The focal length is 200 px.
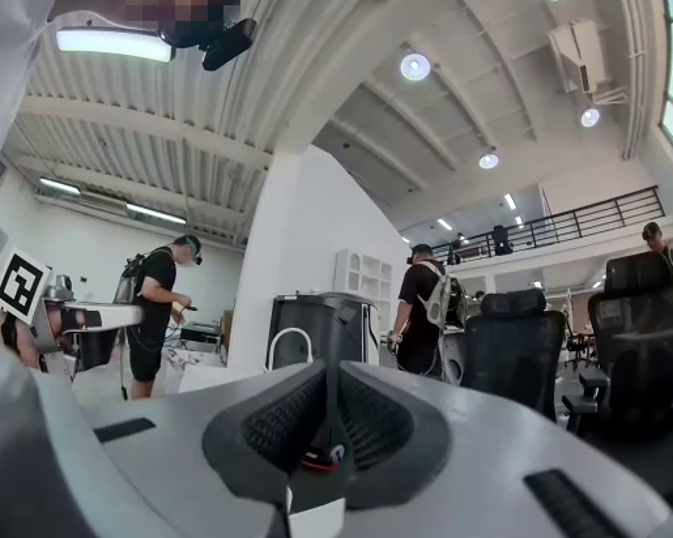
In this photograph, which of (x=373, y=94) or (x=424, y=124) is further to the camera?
(x=424, y=124)

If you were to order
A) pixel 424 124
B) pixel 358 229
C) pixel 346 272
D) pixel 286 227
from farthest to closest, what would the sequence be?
pixel 424 124 > pixel 358 229 > pixel 346 272 > pixel 286 227

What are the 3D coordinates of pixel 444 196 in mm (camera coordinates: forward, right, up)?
(5844, 3611, 2406)

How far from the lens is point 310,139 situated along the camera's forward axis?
1512 mm

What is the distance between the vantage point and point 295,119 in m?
1.420

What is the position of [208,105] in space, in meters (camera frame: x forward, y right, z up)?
(1.318, -1.200, 1.533)

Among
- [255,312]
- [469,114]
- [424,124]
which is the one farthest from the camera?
[424,124]

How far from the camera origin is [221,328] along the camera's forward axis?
220.7 centimetres

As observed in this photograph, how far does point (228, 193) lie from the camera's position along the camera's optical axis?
271.8cm

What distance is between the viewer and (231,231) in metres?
3.679

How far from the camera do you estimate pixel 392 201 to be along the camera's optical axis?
7.168 metres

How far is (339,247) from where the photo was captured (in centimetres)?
288.8

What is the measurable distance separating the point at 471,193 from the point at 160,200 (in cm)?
767.6

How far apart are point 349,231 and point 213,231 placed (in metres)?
2.948

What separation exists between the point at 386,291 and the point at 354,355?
1.983 metres

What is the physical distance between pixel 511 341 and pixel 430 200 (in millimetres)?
6589

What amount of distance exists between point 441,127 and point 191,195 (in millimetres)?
6155

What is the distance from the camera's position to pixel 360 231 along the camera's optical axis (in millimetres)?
3204

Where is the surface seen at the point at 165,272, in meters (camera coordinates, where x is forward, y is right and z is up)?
(1.167, -1.245, -0.028)

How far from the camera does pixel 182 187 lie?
7.887 ft

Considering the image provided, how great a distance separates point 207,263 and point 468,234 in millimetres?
7835

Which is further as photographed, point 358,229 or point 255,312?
point 358,229

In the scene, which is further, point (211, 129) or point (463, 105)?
point (463, 105)
